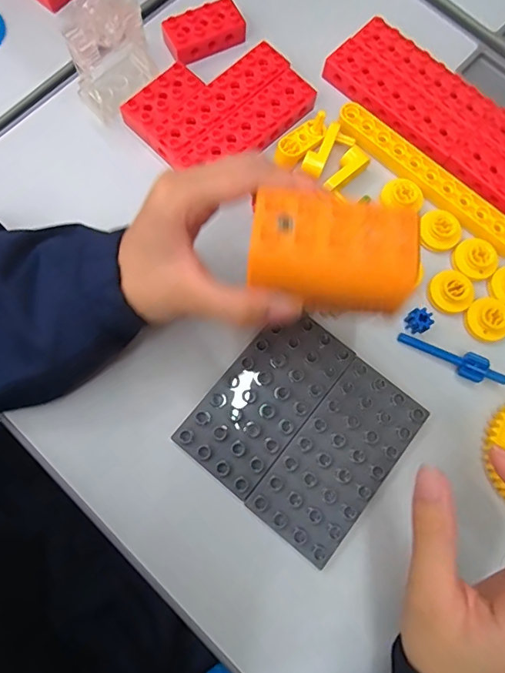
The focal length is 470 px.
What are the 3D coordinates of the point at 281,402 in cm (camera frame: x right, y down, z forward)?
(2.0, 4.5, 32.5)

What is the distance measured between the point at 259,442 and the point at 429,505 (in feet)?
0.390

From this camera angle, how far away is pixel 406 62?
37.5cm

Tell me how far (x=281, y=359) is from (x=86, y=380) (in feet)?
0.452

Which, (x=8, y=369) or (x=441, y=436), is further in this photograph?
(x=441, y=436)

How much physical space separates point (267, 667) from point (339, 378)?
188mm

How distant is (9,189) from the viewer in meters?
0.369

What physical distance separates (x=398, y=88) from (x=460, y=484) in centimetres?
30.2

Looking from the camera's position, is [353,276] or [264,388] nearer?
[353,276]

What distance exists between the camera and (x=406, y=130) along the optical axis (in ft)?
1.235

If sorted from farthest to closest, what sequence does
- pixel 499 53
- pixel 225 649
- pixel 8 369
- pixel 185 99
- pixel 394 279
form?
1. pixel 499 53
2. pixel 185 99
3. pixel 225 649
4. pixel 8 369
5. pixel 394 279

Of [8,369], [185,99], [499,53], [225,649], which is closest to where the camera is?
[8,369]

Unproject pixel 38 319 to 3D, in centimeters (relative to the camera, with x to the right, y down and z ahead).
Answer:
(-12.3, -1.0, 26.6)

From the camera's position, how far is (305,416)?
12.68 inches

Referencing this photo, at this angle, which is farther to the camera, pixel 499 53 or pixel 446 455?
pixel 499 53

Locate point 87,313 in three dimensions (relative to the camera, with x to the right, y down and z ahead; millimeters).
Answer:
(-93, -13, 261)

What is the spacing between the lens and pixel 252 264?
226mm

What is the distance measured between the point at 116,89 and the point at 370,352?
29.0 centimetres

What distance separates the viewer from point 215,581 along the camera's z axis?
317mm

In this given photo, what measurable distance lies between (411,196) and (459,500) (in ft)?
0.722

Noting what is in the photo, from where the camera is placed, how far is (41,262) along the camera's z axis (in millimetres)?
273

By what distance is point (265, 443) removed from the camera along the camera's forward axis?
1.040 feet

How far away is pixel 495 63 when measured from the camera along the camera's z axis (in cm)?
41.1
